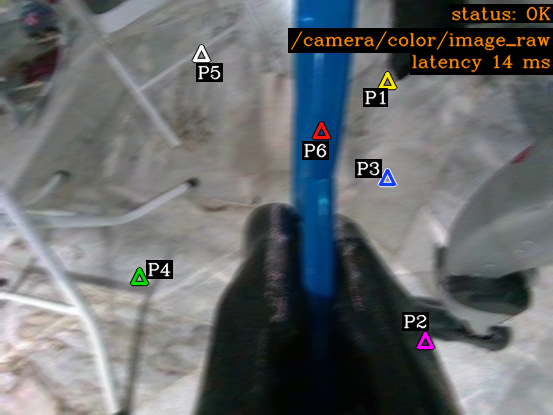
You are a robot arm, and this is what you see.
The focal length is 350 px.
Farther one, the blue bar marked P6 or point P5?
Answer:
Point P5
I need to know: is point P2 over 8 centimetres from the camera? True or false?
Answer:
False
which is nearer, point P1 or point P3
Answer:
Point P3
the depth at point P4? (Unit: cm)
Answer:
89 centimetres
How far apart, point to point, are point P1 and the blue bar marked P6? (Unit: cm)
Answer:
106 centimetres
